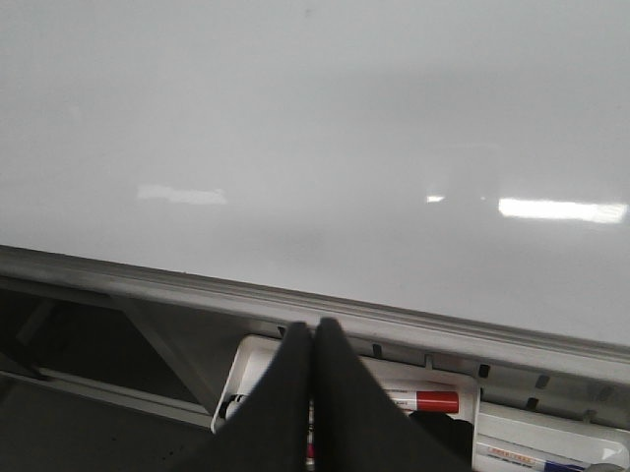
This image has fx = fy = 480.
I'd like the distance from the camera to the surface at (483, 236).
232 millimetres

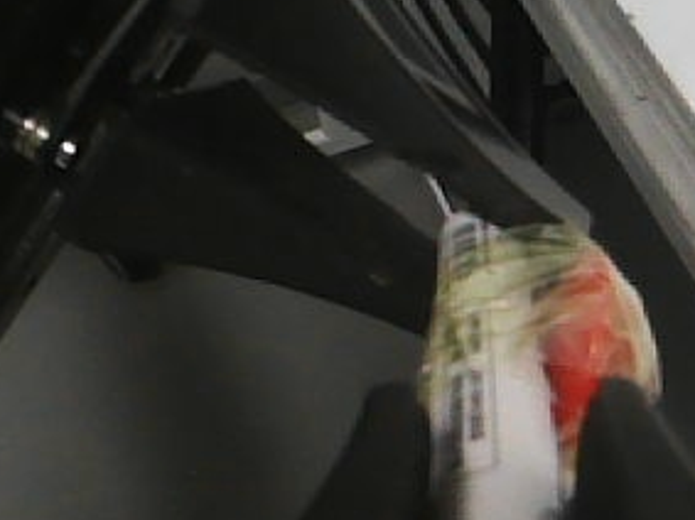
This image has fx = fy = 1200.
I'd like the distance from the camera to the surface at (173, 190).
190 millimetres

